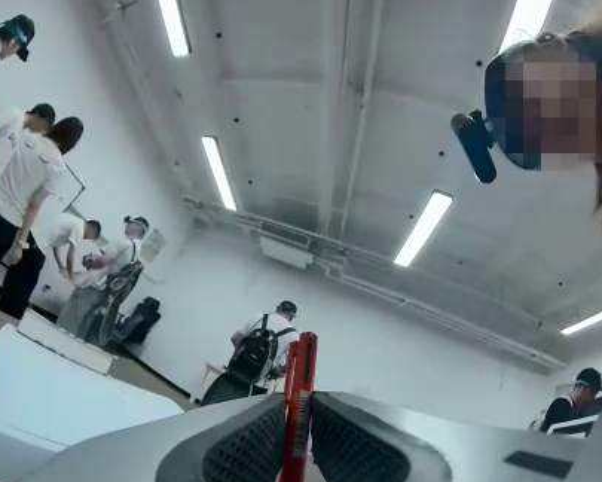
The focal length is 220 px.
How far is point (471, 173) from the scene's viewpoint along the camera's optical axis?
236.4 centimetres

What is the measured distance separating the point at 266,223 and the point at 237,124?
1.619 m

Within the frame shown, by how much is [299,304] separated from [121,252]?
2.835 metres

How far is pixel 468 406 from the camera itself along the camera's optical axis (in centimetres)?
255.8

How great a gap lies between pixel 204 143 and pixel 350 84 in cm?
179.3

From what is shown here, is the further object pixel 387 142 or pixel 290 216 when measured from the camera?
pixel 290 216

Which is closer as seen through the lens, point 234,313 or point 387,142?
point 387,142

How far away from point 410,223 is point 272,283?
2.574 m

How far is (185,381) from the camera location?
2879 mm

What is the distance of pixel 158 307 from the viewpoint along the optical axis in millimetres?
3699

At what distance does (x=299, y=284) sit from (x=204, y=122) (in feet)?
10.133

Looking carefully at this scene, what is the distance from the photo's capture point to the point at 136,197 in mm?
3217

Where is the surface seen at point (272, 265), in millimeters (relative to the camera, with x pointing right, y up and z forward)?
(-551, -471, 4333)

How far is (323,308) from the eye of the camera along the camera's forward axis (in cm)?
374.5

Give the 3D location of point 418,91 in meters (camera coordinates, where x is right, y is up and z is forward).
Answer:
(1.178, 1.569, 2.021)

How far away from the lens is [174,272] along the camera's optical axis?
420.3 centimetres

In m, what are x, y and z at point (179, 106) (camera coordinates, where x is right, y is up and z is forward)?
(-1.774, 2.076, 2.971)

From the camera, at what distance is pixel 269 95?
255.5 cm

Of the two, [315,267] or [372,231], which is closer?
[372,231]

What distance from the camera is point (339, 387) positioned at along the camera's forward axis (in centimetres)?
288.6

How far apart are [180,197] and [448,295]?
5437 mm
